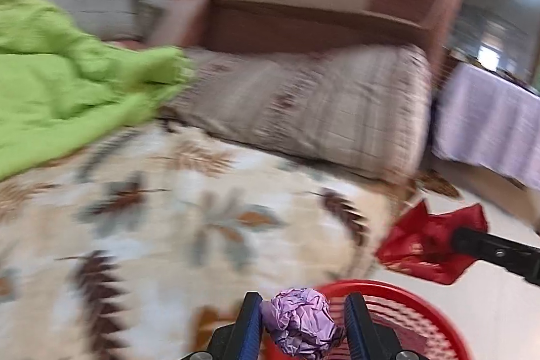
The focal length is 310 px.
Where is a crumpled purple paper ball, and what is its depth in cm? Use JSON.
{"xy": [301, 326], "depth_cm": 10.3}
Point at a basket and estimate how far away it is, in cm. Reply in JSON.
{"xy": [431, 338], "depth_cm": 31.4}
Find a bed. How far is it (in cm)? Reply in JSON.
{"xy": [158, 239], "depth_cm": 33.4}
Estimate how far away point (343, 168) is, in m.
0.579
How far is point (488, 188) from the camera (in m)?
1.914
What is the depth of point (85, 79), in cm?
51.1
